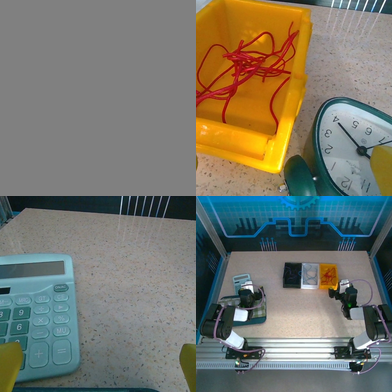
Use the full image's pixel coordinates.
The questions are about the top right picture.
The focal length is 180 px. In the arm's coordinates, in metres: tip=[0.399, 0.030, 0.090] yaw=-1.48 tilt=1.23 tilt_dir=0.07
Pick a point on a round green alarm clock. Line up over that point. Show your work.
Round green alarm clock: pixel (356, 142)
Going straight down, the gripper lands at: (277, 190)
Offset right in the image ≈ 0.059 m
Offset up in the image ≈ 0.025 m
Image right, in the arm's axes = (cos(yaw), sin(yaw)) = (cos(-1.48), sin(-1.48)) = (0.091, -0.996)
Image up, in the arm's axes = (-sin(yaw), cos(yaw)) = (0.996, 0.091)
Move = offset right × image right + offset up × image up = 0.059 × (0.091, -0.996) + 0.025 × (0.996, 0.091) = (0.030, -0.056) m
Goal = tip + move = (0.399, 0.030) + (0.030, -0.056) = (0.429, -0.026) m
Distance to move = √(0.030² + (-0.056)²) = 0.064 m
Lined up before the move (within 0.02 m)? 0.064 ≥ 0.02, so no
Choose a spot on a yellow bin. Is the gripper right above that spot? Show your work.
Yellow bin: pixel (204, 131)
Going straight down, the gripper lands at: (277, 190)
Offset right in the image ≈ -0.060 m
Offset up in the image ≈ 0.033 m
Image right, in the arm's axes = (cos(yaw), sin(yaw)) = (cos(-1.48), sin(-1.48)) = (0.091, -0.996)
Image up, in the arm's axes = (-sin(yaw), cos(yaw)) = (0.996, 0.091)
Move = offset right × image right + offset up × image up = -0.060 × (0.091, -0.996) + 0.033 × (0.996, 0.091) = (0.027, 0.063) m
Goal = tip + move = (0.399, 0.030) + (0.027, 0.063) = (0.426, 0.093) m
Distance to move = √(0.027² + 0.063²) = 0.069 m
Lined up (within 0.02 m)? 0.069 ≥ 0.02, so no
